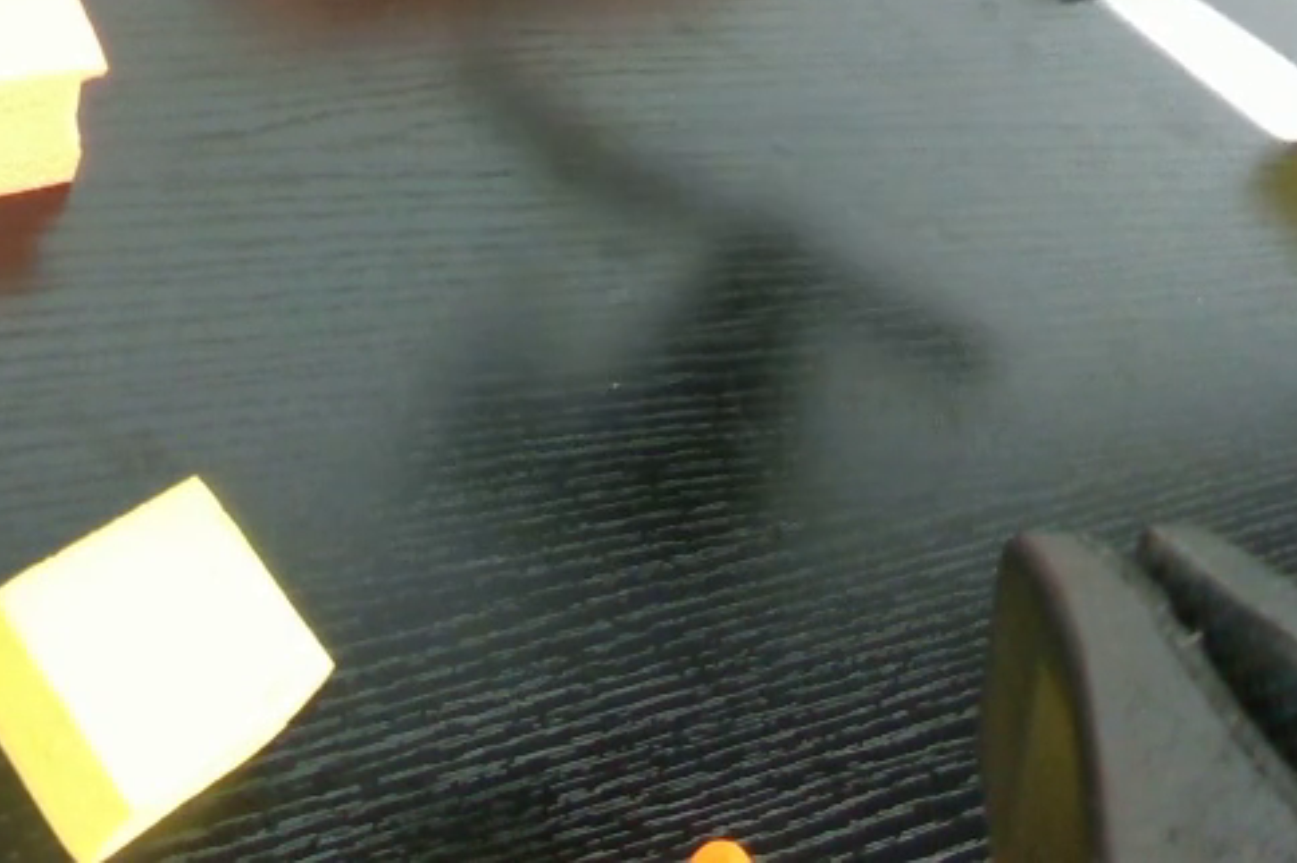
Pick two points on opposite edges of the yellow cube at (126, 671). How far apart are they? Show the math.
Real size ≈ 4.7 cm
Edge pixels: (7, 754), (267, 573)
Apparent size = √((267 - 7)² + (754 - 573)²) = 317 px
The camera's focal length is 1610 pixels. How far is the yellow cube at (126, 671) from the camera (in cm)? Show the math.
Depth = focal length · real size / apparent size = 1610 · 4.7 / 317 = 23.9 cm
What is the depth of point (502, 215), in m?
0.353
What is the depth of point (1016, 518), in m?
0.357
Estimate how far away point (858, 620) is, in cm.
32.6
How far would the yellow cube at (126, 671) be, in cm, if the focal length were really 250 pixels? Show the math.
Depth = focal length · real size / apparent size = 250 · 4.7 / 317 = 3.7 cm
